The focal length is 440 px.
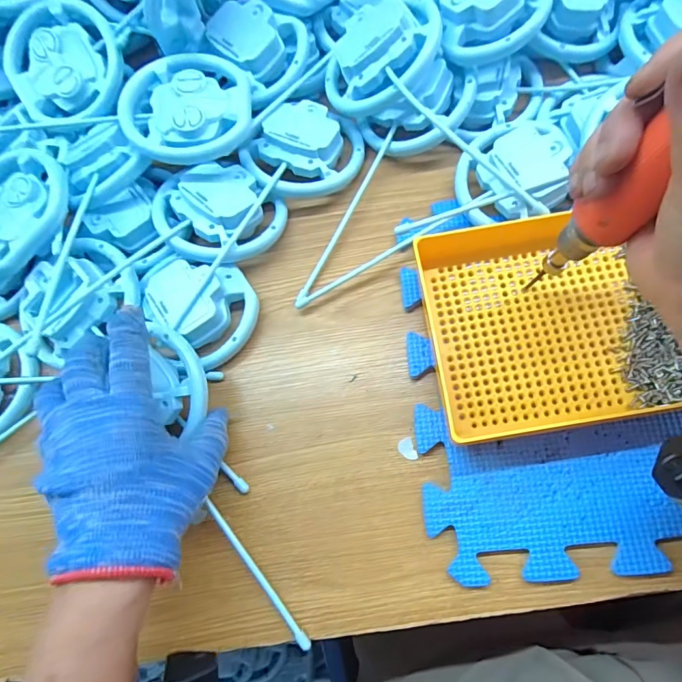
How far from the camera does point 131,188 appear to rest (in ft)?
1.323

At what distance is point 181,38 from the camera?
0.411 meters

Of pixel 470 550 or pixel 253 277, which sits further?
pixel 253 277

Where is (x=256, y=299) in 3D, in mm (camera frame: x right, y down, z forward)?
(-66, -31, 363)

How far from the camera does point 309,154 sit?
0.380m

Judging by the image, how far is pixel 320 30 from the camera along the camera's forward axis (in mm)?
447

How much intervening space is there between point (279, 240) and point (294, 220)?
24 millimetres

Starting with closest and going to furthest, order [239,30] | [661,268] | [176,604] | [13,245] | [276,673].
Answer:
[661,268] < [176,604] < [13,245] < [239,30] < [276,673]

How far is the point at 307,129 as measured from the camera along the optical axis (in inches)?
15.24

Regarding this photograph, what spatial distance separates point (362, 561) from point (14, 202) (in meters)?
0.386

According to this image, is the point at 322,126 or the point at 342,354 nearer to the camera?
the point at 342,354

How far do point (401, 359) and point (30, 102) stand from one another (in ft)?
1.356

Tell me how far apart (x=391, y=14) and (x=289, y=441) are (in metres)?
0.346

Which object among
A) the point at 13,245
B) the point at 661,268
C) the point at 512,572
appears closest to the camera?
the point at 661,268

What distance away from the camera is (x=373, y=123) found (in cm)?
41.0

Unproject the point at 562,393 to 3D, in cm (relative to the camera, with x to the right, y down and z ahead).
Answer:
(15.0, 3.6, 28.2)

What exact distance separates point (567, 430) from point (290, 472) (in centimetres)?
19.7

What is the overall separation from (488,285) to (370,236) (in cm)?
11.2

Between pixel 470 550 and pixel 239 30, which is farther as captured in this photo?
pixel 239 30

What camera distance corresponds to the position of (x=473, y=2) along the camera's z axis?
0.356 meters

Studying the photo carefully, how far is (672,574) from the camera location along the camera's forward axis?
0.811 ft

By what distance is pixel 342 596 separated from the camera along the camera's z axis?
0.275 m

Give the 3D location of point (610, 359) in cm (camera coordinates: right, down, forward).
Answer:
(18.5, 1.3, 28.4)
